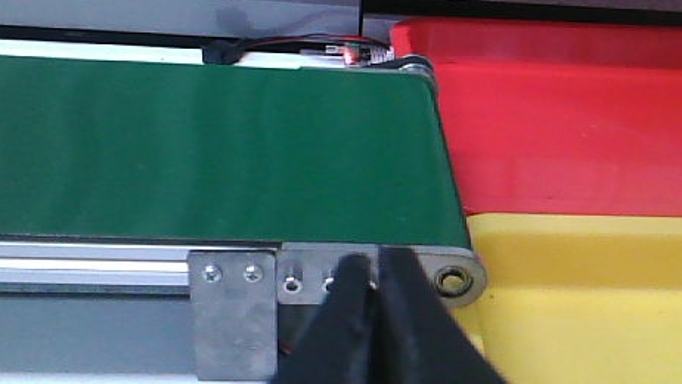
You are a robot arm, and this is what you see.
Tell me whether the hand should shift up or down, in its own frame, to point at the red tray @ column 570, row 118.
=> down
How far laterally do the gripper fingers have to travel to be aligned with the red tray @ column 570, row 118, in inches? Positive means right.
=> +5.7
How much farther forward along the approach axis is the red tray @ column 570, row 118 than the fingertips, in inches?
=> 15.5
